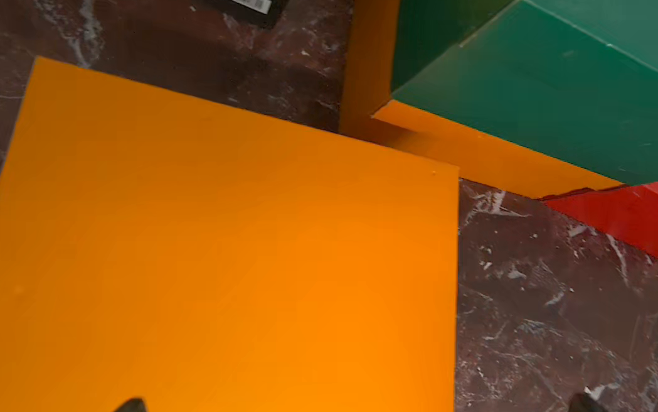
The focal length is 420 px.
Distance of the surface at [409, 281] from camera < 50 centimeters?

Yes.

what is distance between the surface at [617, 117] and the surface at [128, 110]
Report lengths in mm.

280 millimeters.

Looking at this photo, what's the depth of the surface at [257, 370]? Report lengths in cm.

22.3 centimeters.

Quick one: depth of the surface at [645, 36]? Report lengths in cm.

19.4 centimeters.

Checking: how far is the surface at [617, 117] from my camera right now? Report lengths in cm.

24.6 centimeters.

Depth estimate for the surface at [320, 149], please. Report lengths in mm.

252 millimeters.

